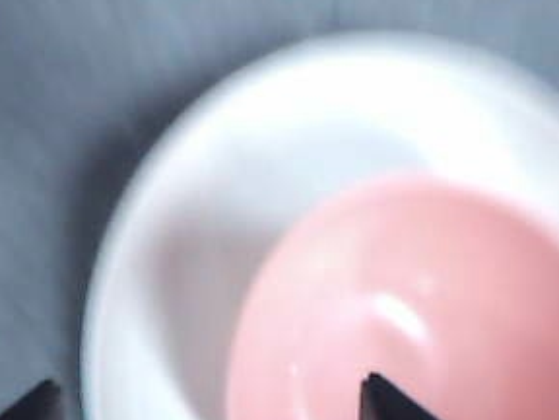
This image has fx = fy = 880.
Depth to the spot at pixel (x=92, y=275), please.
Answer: 27.7 cm
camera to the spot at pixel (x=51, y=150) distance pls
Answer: 27.9 cm
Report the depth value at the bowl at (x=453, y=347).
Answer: 29.9 cm
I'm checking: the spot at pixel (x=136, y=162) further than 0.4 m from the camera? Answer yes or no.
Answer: no
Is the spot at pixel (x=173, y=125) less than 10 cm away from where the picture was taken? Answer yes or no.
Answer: no
